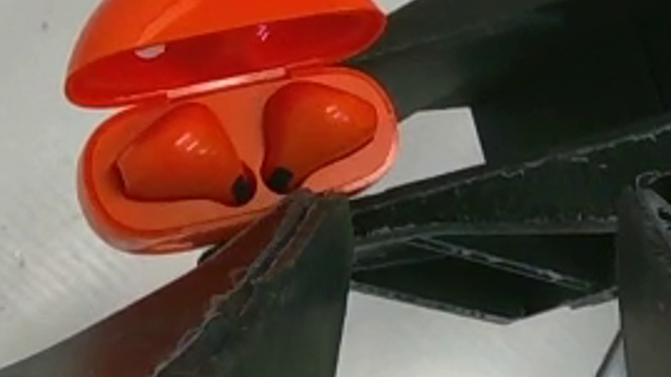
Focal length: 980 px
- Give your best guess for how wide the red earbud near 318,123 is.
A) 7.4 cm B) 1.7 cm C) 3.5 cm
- B
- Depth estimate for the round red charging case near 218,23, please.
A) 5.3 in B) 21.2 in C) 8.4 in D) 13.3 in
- A
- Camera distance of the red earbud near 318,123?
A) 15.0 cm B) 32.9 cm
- A
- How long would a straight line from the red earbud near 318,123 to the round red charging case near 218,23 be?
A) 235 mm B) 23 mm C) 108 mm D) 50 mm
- B
